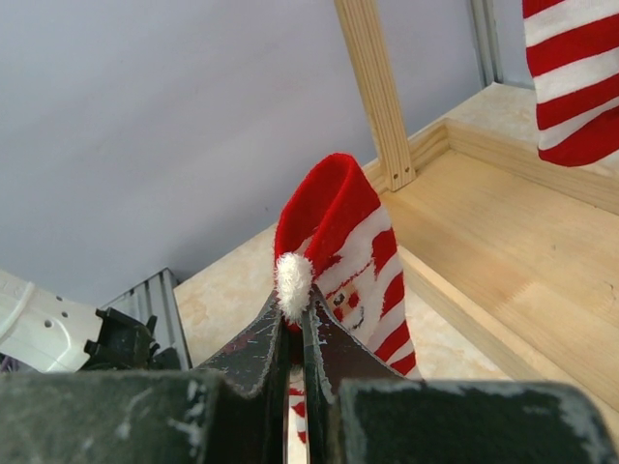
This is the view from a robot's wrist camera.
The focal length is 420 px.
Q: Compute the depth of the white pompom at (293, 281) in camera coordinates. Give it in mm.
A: 115 mm
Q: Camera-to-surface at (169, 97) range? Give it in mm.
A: 637 mm
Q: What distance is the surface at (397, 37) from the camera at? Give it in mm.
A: 732 mm
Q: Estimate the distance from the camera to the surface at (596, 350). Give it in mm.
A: 360 mm
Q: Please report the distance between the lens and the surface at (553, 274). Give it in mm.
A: 433 mm
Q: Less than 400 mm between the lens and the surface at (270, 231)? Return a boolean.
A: false
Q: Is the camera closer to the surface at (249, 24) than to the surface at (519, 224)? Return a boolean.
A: false
